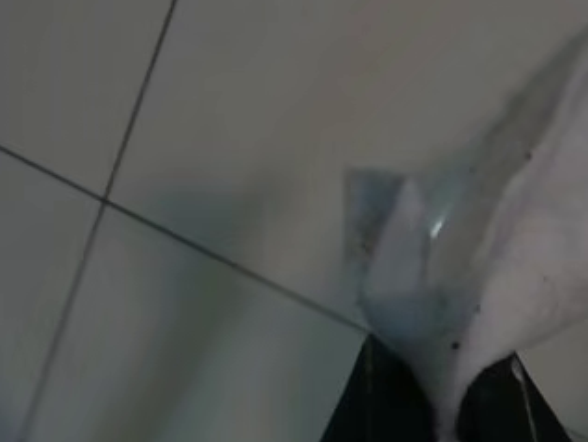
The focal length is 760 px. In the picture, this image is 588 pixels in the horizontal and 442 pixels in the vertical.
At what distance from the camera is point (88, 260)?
832mm

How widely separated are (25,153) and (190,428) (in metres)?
0.36

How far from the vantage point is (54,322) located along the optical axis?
34.09 inches

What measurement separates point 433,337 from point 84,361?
0.84 m

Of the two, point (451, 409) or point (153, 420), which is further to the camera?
point (153, 420)

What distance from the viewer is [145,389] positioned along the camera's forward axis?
2.886ft

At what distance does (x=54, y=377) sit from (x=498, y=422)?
88.0 centimetres

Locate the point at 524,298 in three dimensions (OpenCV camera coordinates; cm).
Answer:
(2.7, 0.9, 8.7)

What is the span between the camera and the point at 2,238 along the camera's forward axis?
84.4 cm

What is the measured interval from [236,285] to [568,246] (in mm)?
722

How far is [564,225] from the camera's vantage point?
90 millimetres

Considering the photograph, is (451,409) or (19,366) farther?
(19,366)

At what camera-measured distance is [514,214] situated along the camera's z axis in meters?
0.09

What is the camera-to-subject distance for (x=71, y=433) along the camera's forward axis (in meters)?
0.91

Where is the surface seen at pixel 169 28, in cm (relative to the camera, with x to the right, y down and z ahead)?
(-11.3, -17.6, 70.8)

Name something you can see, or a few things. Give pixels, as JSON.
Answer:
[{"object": "crumpled white paper scrap", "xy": [553, 220]}]

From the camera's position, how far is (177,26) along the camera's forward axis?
705 millimetres
